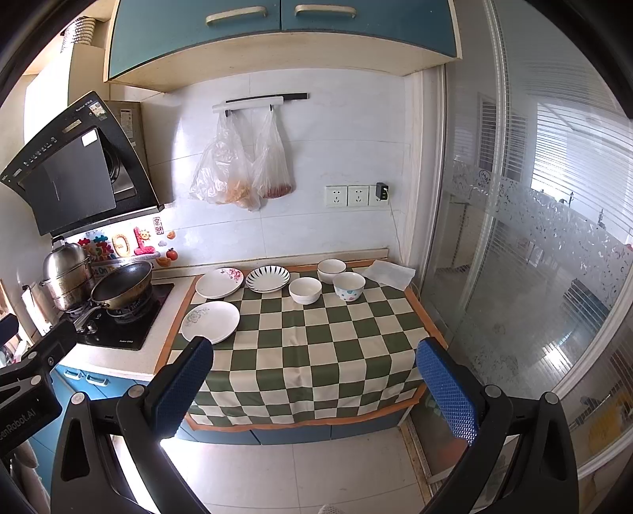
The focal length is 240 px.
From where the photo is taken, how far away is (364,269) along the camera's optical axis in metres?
1.001

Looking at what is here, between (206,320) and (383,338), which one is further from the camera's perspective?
(206,320)

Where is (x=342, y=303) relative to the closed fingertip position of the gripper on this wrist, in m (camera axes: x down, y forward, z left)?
(0.088, 0.703, -0.087)

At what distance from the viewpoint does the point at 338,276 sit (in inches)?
34.77

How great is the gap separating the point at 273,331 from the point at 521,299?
0.716m

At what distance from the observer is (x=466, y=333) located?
2.289 ft

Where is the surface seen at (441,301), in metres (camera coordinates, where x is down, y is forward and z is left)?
(0.132, 0.853, -0.485)

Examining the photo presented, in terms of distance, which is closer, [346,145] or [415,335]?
[415,335]

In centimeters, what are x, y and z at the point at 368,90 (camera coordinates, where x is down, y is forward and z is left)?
(-64.6, 70.9, -19.1)

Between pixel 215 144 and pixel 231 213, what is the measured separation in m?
0.296

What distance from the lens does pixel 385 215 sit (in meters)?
0.984

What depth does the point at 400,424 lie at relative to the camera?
0.994m

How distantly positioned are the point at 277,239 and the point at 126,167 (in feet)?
2.235

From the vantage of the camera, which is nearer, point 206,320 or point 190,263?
point 206,320

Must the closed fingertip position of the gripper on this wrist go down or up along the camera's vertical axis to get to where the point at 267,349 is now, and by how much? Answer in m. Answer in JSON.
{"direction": "down", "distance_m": 0.198}

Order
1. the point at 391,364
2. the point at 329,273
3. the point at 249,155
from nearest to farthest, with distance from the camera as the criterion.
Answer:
the point at 391,364 → the point at 249,155 → the point at 329,273

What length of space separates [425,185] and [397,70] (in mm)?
443

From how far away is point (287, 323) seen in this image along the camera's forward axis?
29.78 inches

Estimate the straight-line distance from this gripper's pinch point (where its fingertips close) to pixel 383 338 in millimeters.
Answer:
615

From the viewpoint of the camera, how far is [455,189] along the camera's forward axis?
675 mm

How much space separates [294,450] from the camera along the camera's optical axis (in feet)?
3.168

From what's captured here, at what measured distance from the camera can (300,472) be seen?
0.864 m

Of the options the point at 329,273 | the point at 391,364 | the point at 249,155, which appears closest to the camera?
the point at 391,364

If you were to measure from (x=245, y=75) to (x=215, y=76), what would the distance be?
10.7 centimetres

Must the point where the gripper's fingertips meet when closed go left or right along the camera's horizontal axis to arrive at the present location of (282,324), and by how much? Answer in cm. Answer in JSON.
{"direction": "left", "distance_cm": 10.7}

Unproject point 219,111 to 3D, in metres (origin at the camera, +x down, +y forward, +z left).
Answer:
(-0.532, 0.664, 0.331)

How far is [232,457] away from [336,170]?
1416mm
